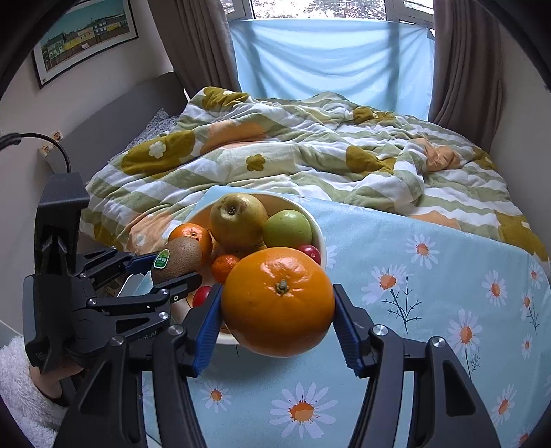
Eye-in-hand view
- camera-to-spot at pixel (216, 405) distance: 159 millimeters
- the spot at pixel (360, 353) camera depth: 66 millimeters
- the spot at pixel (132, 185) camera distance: 677 millimeters
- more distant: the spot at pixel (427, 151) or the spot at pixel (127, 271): the spot at pixel (427, 151)
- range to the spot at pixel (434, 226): 250 millimeters
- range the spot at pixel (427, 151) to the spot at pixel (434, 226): 552 millimeters
